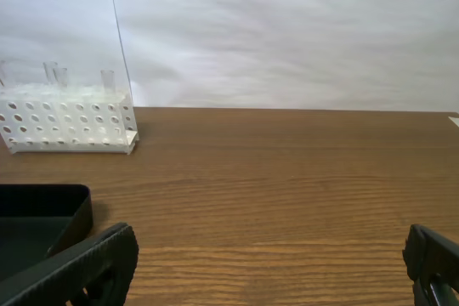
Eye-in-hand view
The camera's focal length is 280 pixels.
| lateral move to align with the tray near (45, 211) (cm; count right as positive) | -26 |
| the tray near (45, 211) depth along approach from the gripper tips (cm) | 17 |
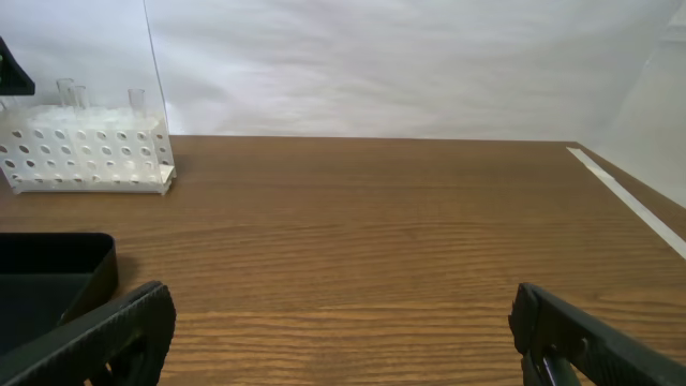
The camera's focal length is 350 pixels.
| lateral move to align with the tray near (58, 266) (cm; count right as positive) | -26 |
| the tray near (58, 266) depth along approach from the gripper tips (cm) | 17 |
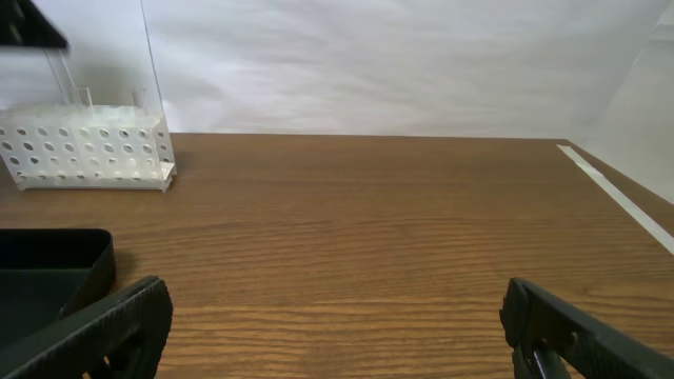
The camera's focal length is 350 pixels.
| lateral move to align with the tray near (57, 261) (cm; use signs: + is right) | -26 |
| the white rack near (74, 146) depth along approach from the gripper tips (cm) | 31 |
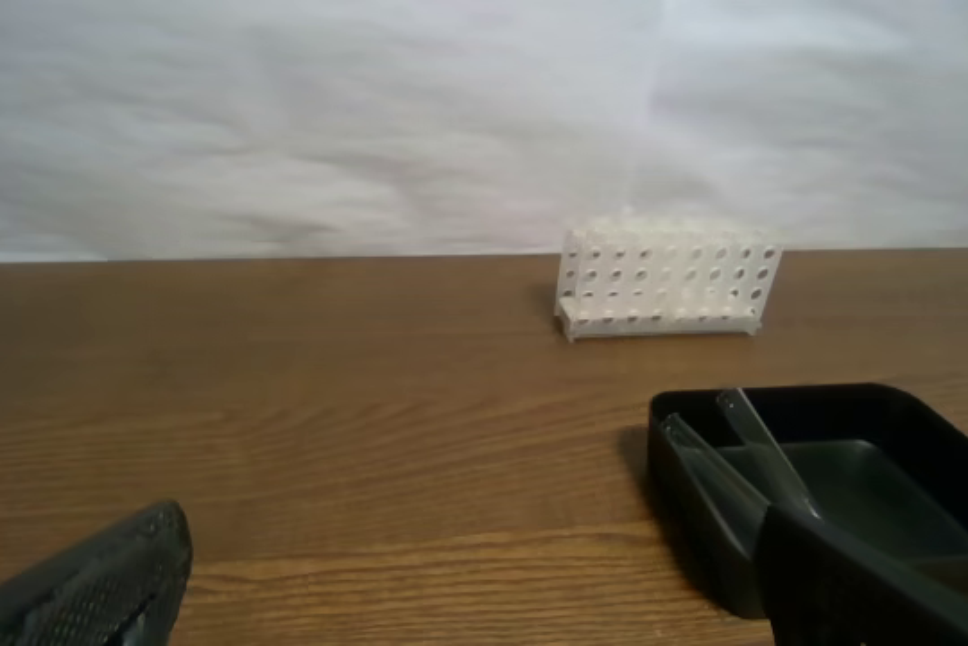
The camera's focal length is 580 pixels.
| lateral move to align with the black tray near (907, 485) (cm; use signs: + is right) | +26 |
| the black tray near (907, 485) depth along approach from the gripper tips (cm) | 22 |
